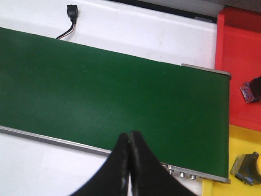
[request] State the up/down offset of the yellow button at (259, 164) from the gripper's pointing line in the end effector's frame. Answer in a sentence.
[reply] Nudge it 10.1 cm down.
[request] What is the depth gap between the gripper fingertips and the yellow button at (259, 164), along the approach direction only? Tell me briefly.
[reply] Around 11.0 cm to go.
[request] Teleop check: in the wrist view, should I jog up or down to line up with the red tray at (238, 49), and how far? Tell me briefly.
[reply] Approximately 0.9 cm up.
[request] can u tell if the red tray at (238, 49) is left or right of gripper
Answer in a sentence.
[reply] Pretty sure it's right.
[request] With 80 cm more along my pointing direction, would I still be short of the red tray at (238, 49)?
[reply] no
[request] Could you work out how far sideways the hand needs to shift to line up with the yellow button at (259, 164)? Tell me briefly.
[reply] Should be 15.9 cm right.
